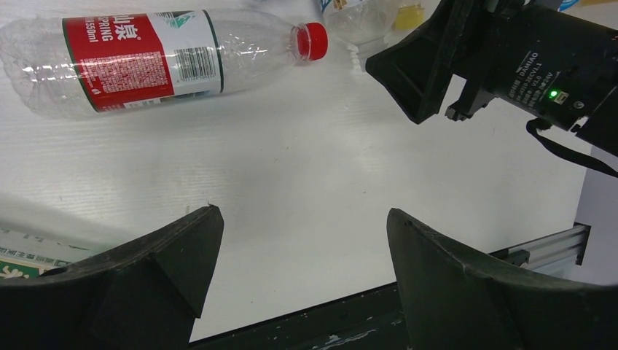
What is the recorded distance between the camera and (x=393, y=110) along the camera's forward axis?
1.264 ft

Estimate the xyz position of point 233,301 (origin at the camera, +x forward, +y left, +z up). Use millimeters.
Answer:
(354, 90, -138)

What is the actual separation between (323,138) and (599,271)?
2.399ft

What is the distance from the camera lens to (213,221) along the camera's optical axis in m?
0.14

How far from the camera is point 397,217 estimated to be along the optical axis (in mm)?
130

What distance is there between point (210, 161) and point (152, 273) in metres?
0.23

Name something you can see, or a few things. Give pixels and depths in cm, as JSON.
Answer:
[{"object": "red-labelled bottle", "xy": [146, 58], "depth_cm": 21.0}]

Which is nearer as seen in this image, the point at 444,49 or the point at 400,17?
the point at 444,49

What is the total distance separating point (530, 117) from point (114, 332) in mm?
604

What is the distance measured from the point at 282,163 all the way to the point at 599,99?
255mm

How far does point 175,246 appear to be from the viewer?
0.10 meters

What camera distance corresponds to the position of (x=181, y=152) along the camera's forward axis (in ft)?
0.96

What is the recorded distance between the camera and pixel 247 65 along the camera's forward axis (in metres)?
0.25

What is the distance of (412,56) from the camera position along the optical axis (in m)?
0.23

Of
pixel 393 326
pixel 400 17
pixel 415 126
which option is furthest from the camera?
pixel 393 326

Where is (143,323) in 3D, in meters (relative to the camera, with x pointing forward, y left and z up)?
(0.082, 0.045, -0.038)

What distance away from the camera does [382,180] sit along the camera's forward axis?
404 millimetres

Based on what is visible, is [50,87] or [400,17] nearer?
[50,87]
